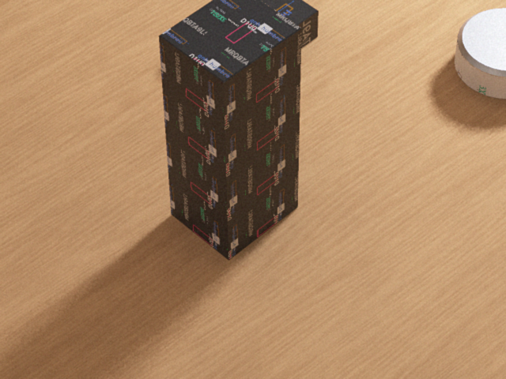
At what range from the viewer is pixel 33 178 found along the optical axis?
134.5 cm

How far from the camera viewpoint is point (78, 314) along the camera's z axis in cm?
125.3

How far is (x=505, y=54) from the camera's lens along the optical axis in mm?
1387

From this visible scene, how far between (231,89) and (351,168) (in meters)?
0.231

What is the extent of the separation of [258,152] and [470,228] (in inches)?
7.82

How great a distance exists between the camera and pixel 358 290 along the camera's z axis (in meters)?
1.267

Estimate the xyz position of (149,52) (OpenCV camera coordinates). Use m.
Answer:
(-0.092, -0.121, 1.441)

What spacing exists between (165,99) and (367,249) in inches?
8.23

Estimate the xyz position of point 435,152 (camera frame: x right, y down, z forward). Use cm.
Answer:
(15.2, -3.1, 136.1)

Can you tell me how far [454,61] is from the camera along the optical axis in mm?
1431

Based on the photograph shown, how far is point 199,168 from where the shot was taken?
1.235 m

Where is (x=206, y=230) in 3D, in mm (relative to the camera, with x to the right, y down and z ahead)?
(-37, 33, 1286)

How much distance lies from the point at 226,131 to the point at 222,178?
0.054 m

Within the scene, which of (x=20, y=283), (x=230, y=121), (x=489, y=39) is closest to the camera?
(x=230, y=121)

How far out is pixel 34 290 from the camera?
1.268 m

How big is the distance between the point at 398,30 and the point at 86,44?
10.96 inches

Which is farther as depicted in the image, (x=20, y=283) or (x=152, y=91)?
(x=152, y=91)

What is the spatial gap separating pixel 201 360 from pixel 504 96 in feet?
1.211

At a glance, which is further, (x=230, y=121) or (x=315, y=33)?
(x=315, y=33)

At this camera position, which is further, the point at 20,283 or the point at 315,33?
the point at 315,33

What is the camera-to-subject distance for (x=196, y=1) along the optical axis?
4.869 ft

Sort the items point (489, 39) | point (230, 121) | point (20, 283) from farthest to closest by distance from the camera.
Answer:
point (489, 39)
point (20, 283)
point (230, 121)

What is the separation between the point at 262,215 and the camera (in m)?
1.285
